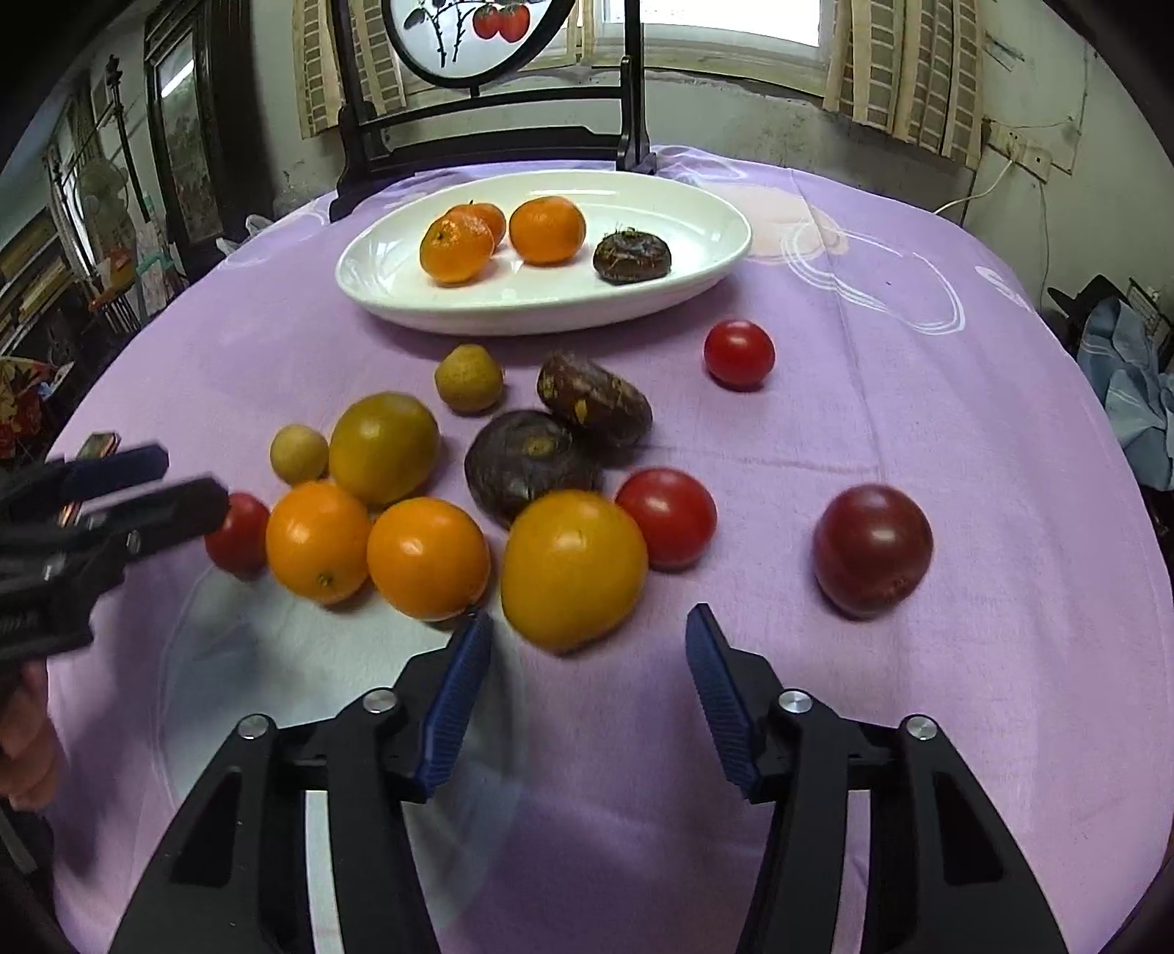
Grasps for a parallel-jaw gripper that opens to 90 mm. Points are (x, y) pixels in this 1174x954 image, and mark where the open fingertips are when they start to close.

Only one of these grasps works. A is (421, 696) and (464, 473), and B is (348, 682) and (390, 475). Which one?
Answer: A

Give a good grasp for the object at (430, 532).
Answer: [[422, 649], [456, 506]]

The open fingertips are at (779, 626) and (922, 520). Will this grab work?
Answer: Yes

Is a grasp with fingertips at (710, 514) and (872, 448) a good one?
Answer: No

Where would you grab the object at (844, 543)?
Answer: [[797, 495], [919, 630]]

